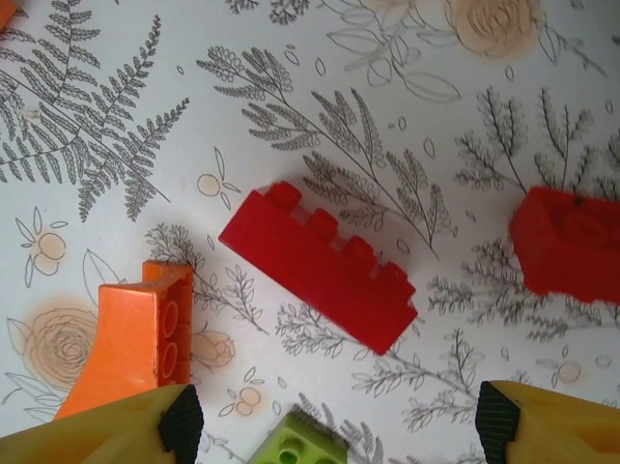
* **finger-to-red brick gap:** 4 cm
